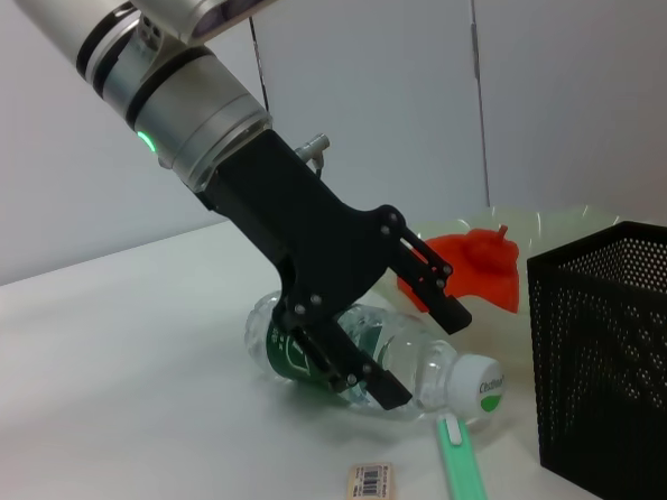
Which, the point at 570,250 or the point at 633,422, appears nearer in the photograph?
the point at 633,422

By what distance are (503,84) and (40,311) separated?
1.622ft

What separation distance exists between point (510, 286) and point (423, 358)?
116mm

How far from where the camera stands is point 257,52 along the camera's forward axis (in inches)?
36.62

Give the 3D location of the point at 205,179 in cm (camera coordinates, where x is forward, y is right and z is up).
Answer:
(32.5, -6.1, 3.4)

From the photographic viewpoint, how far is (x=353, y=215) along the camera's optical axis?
0.322 meters

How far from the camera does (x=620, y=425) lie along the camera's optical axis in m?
0.289

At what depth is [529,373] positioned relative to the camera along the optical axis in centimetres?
42.6

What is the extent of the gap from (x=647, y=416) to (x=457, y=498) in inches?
3.59

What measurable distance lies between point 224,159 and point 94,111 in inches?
22.91

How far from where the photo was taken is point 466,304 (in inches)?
15.93

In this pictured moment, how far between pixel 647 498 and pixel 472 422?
0.367 feet

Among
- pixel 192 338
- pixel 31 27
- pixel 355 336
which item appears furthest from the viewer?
pixel 31 27

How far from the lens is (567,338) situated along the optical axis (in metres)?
0.299

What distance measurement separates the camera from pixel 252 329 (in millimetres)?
457

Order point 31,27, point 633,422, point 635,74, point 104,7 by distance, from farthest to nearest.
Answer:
point 31,27 → point 635,74 → point 104,7 → point 633,422

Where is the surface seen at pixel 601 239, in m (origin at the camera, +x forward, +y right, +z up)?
(0.332, 0.130, 0.005)

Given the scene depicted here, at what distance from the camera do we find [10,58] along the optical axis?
30.59 inches

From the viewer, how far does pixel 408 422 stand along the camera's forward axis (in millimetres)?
394

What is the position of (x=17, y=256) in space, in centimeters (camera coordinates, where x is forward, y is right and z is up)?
(81.8, -37.7, -0.7)

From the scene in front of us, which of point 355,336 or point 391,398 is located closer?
point 391,398

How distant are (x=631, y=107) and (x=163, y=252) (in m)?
0.550

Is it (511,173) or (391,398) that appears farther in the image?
(511,173)
